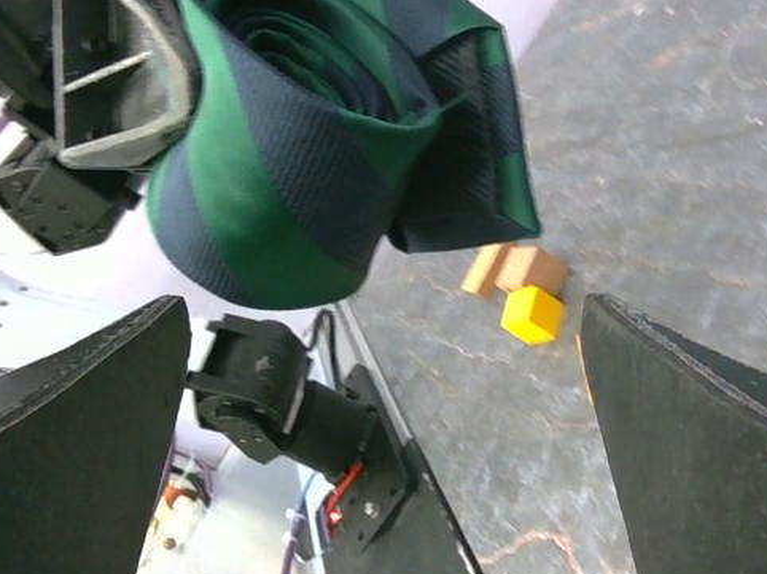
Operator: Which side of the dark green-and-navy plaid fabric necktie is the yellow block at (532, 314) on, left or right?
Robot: right
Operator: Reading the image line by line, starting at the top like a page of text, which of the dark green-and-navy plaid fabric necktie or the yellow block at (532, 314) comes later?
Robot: the yellow block
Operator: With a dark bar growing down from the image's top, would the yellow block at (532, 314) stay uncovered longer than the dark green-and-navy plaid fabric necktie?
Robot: yes
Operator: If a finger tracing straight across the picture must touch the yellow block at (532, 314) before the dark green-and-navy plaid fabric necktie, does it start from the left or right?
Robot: right
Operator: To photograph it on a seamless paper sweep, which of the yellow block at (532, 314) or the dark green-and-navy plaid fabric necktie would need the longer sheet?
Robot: the dark green-and-navy plaid fabric necktie
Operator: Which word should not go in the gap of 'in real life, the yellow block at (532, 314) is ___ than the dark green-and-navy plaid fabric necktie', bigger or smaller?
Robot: bigger
